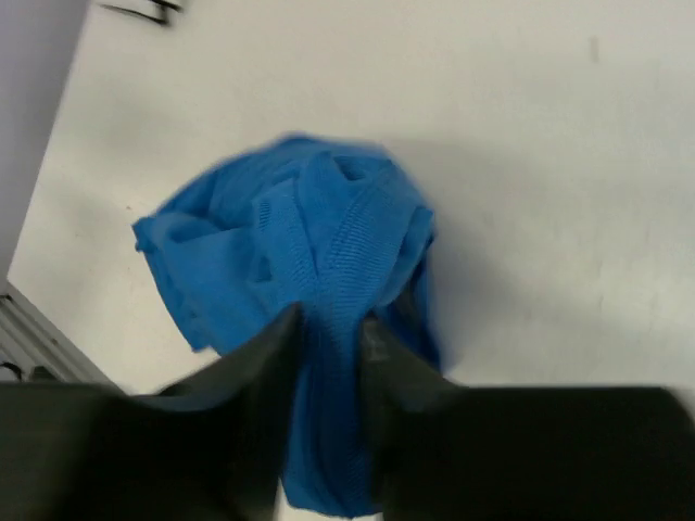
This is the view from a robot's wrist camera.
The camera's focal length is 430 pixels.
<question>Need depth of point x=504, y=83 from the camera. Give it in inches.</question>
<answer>It's 12.6 inches away.</answer>
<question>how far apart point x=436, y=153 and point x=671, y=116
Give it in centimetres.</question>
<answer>~15.4 centimetres</answer>
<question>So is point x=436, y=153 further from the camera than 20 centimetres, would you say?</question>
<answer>Yes</answer>
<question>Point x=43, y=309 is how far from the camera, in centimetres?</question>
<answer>It's about 62.2 centimetres away.</answer>
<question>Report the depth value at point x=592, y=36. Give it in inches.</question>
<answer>I'd say 11.5 inches.</answer>
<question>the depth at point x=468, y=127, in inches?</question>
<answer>Point x=468, y=127 sits about 13.0 inches away.</answer>
